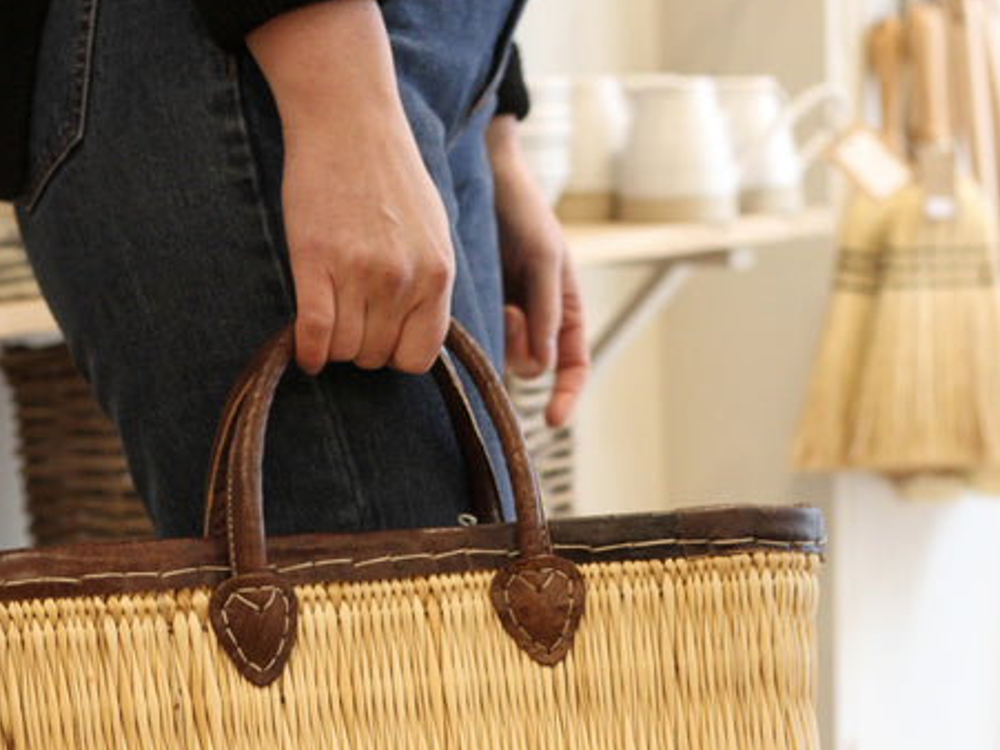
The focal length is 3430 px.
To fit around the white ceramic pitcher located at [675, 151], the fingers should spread 0.1 metres.
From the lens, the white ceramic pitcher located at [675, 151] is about 2.5 metres away.
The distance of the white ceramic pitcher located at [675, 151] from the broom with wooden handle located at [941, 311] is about 0.4 metres.
